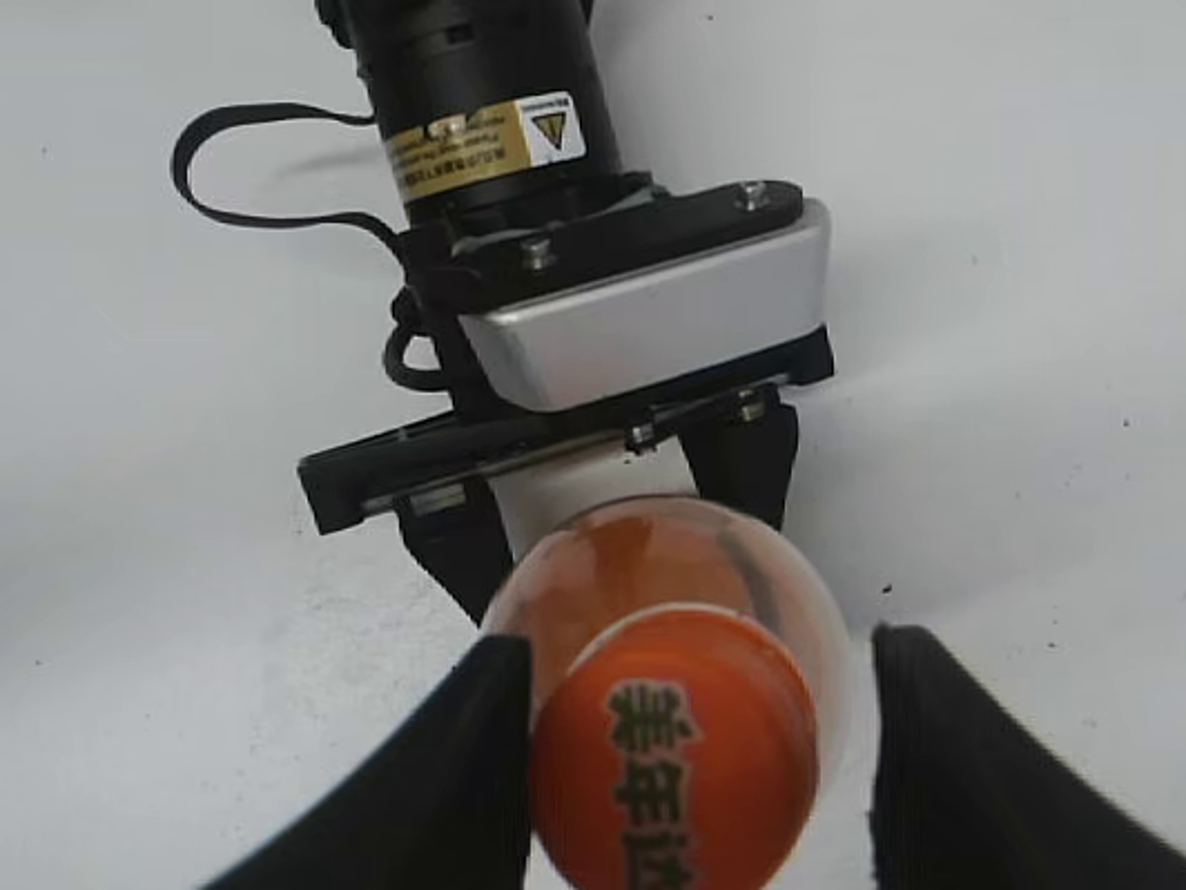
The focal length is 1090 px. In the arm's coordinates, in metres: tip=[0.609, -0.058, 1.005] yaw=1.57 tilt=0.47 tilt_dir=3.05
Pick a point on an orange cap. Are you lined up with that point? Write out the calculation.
Orange cap: at (667, 763)
Spot straight below the gripper: (707, 724)
Gap right in the picture ≈ -0.005 m
Gap up in the picture ≈ -0.001 m
Picture right, in the arm's axes = (cos(yaw), sin(yaw)) = (cos(1.57), sin(1.57)) = (0.001, 1.000)
Picture up, in the arm's axes = (-sin(yaw), cos(yaw)) = (-1.000, 0.001)
Move = gap right · picture right + gap up · picture up = -0.005 · (0.001, 1.000) + (-0.001) · (-1.000, 0.001) = (0.001, -0.005) m
New position = tip + move = (0.609, -0.058) + (0.001, -0.005) = (0.610, -0.063) m
Distance to move = √(0.001² + (-0.005)²) = 0.005 m
Lined up (within 0.02 m)? 0.005 < 0.02, so yes
